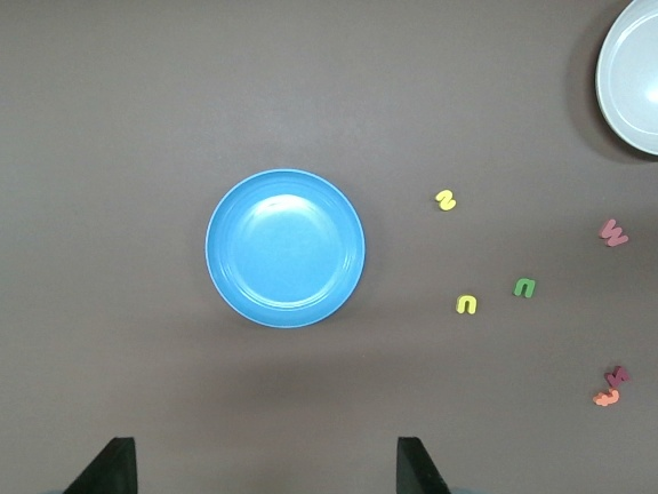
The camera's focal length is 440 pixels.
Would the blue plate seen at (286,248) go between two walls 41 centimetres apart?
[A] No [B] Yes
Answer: B
